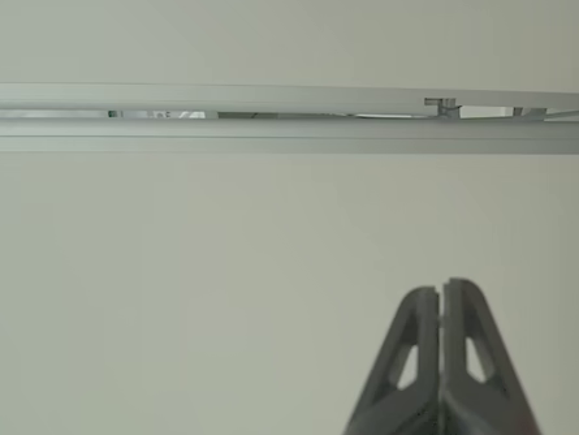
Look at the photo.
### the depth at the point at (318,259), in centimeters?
74 cm.

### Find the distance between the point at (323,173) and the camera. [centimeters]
69 cm.

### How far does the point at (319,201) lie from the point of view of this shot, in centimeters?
70 cm.

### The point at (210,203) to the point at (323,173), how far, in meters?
0.12 m.

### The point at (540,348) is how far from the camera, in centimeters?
76 cm.

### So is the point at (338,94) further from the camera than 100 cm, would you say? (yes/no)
No.

